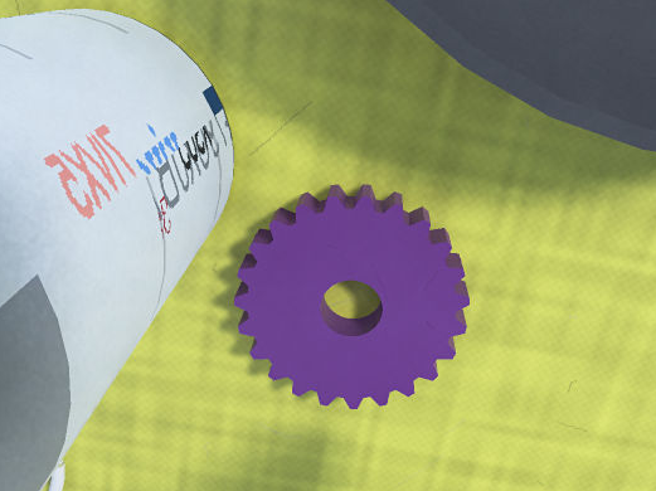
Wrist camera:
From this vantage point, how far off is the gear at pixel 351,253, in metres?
Around 0.150 metres.
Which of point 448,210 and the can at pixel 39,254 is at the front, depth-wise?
The can at pixel 39,254.
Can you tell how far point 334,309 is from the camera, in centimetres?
Around 16.5 centimetres.
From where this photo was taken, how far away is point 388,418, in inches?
Around 6.8 inches.
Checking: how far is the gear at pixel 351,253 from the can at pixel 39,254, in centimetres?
Around 8.7 centimetres.
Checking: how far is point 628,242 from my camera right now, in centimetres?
Around 15.4 centimetres.
